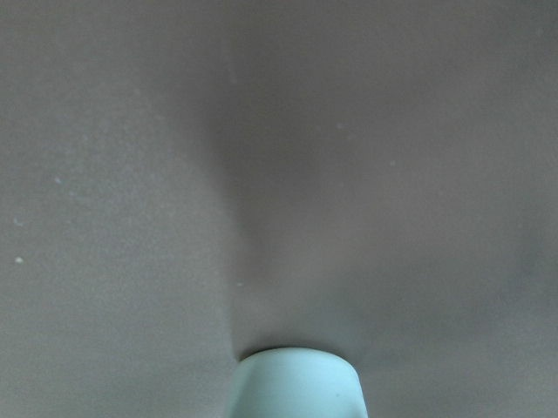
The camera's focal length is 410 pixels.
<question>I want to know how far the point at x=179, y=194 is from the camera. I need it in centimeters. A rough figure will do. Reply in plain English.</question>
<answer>The estimated depth of the point at x=179, y=194 from the camera is 11 centimeters.</answer>
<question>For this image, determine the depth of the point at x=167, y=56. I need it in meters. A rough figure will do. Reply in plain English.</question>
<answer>The range from the camera to the point at x=167, y=56 is 0.08 meters.</answer>
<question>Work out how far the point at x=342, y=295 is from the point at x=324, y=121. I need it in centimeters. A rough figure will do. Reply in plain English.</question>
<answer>Going straight from the point at x=342, y=295 to the point at x=324, y=121 covers 7 centimeters.</answer>
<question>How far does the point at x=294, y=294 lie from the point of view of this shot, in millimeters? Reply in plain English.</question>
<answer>Along the camera's viewing axis, the point at x=294, y=294 is 141 millimeters out.</answer>
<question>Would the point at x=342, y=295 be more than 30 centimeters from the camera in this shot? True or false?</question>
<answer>False.</answer>
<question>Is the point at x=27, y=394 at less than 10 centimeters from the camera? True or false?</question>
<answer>False.</answer>
